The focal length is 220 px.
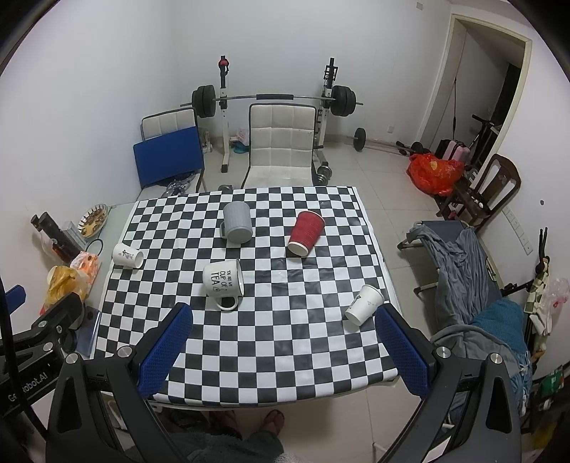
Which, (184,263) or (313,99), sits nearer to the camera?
(184,263)

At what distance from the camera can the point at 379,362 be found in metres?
0.464

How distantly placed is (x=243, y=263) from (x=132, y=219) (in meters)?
0.493

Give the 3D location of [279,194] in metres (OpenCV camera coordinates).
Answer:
(-0.014, -0.173, 0.797)

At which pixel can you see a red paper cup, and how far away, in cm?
(306, 232), 61.2 cm

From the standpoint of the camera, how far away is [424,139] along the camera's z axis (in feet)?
7.957

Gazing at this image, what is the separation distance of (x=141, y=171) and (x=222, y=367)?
1322 millimetres

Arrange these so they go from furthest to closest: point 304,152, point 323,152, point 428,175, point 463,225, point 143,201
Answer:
point 323,152, point 428,175, point 463,225, point 304,152, point 143,201

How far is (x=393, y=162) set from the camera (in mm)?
2386

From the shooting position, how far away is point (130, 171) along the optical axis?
109.3cm

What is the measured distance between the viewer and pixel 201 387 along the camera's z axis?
0.409 meters

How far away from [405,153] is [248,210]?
2.835 m

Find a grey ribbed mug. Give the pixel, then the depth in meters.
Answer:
(237,222), 0.616 meters

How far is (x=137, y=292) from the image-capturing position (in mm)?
537

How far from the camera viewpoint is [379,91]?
195.9cm

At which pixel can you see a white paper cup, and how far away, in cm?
[364,305], 49.8 cm

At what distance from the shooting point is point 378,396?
3.163 feet

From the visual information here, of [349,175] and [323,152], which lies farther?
[323,152]

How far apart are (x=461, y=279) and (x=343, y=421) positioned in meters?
1.231

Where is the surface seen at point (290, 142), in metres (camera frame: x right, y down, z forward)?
(0.046, -0.622, 1.288)
